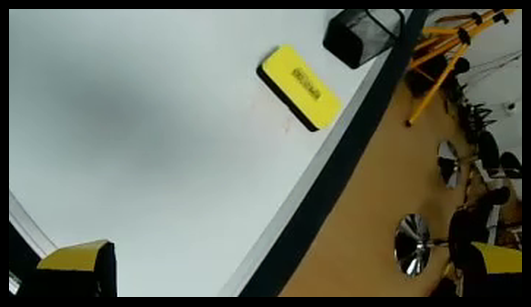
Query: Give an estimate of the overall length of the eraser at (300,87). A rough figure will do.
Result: 12 cm
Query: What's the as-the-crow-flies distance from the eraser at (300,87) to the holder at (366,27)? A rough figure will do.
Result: 14 cm
